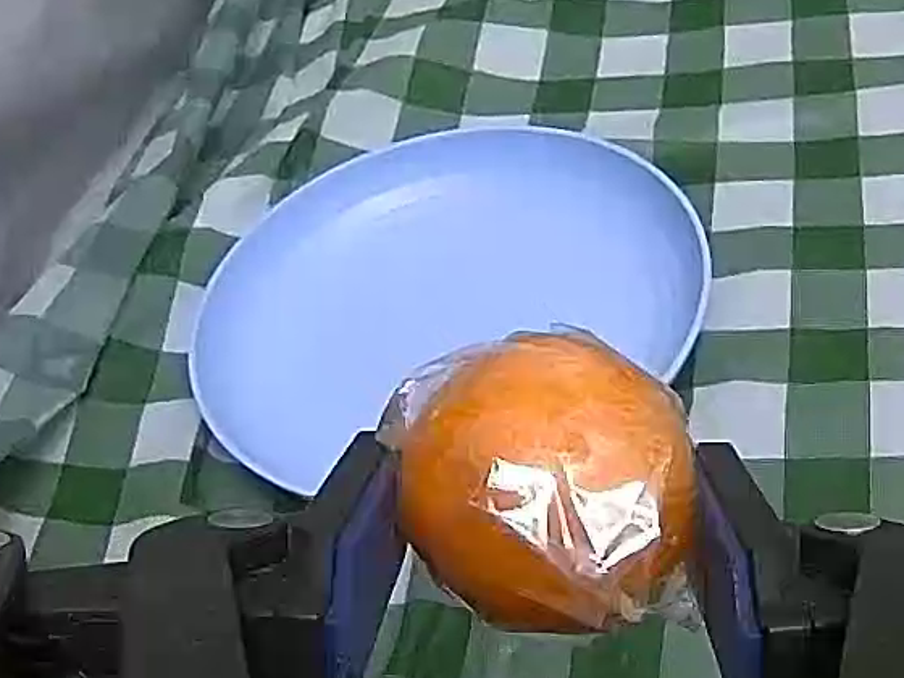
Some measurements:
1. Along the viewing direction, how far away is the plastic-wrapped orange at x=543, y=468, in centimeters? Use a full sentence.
The plastic-wrapped orange at x=543, y=468 has a depth from the camera of 12.5 cm.
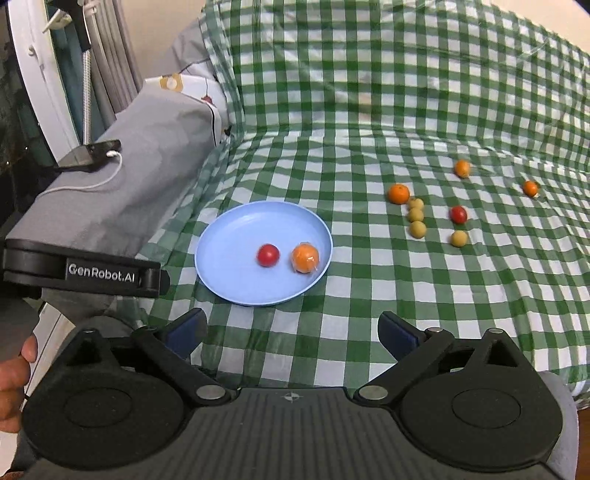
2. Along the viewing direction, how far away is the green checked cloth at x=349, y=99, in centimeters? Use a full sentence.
The green checked cloth at x=349, y=99 has a depth from the camera of 62.9 cm.
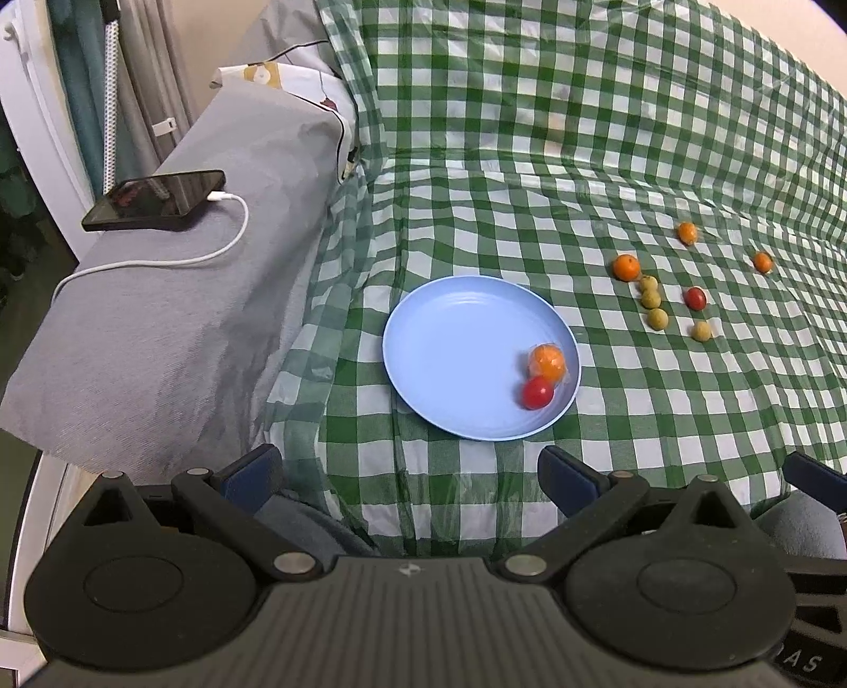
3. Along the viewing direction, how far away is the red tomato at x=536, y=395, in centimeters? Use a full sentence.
The red tomato at x=536, y=395 has a depth from the camera of 35.2 cm.
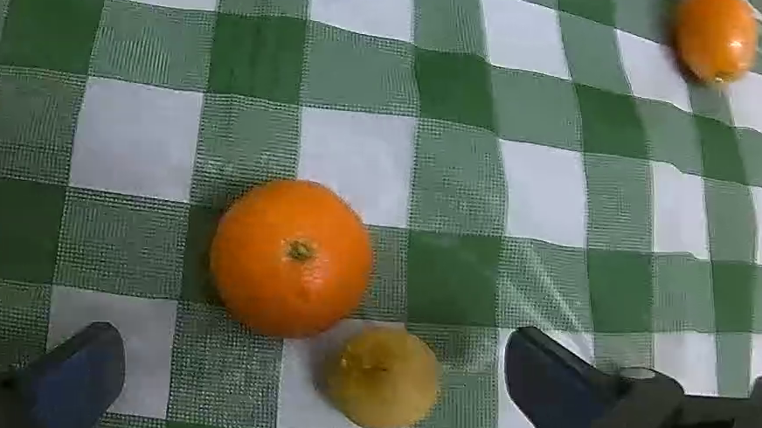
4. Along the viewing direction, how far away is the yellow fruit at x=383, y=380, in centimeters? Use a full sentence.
The yellow fruit at x=383, y=380 has a depth from the camera of 14.8 cm.
